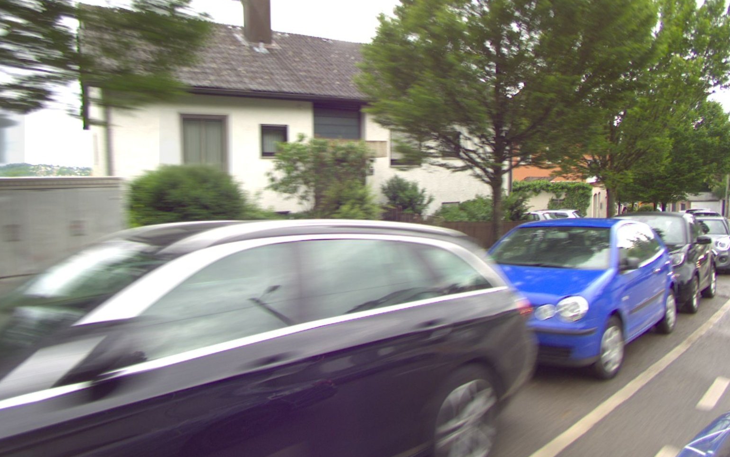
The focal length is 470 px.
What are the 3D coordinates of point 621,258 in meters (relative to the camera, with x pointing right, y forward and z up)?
(2.58, 5.02, -0.29)

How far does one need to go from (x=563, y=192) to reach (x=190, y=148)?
72.0 ft

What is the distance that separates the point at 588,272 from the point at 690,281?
385 centimetres

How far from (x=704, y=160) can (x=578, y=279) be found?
109 ft

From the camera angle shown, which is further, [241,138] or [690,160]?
[690,160]

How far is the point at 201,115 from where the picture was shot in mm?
13239

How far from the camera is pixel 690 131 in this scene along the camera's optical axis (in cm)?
3133

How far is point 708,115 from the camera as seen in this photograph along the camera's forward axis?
3278cm

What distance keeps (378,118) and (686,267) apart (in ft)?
17.8

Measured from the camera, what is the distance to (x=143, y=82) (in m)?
3.96

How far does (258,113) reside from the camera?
14186mm

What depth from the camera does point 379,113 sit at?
9.33 metres

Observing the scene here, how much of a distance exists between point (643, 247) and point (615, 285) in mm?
1535

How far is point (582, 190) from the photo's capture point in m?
27.4

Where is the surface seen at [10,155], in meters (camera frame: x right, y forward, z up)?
(-4.57, 5.64, 0.90)

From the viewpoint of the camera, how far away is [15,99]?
12.5 ft

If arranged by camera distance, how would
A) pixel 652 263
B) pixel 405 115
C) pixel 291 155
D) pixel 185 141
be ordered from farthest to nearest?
pixel 185 141 > pixel 291 155 > pixel 405 115 > pixel 652 263

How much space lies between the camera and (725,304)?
332 inches

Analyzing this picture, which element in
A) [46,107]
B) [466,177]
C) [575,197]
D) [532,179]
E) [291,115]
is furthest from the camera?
[532,179]

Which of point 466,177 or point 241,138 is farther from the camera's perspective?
point 466,177

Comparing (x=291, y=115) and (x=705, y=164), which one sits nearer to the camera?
(x=291, y=115)

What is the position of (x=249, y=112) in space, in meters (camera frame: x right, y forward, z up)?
(-3.54, 14.04, 3.40)

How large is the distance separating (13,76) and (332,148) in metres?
8.16
